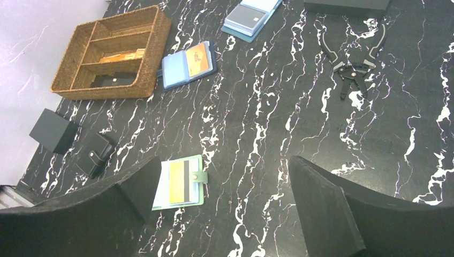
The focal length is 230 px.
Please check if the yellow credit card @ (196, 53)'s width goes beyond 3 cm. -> Yes.
